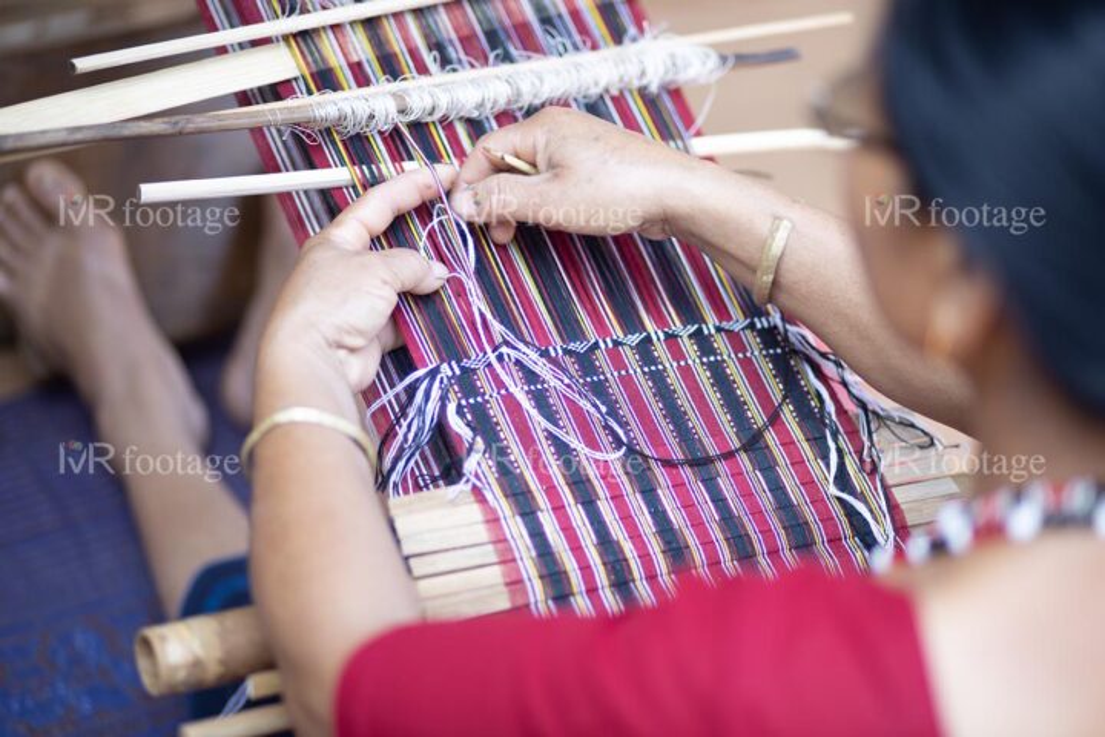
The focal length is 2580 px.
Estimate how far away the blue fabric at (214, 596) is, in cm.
171.8
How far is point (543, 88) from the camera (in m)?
1.583
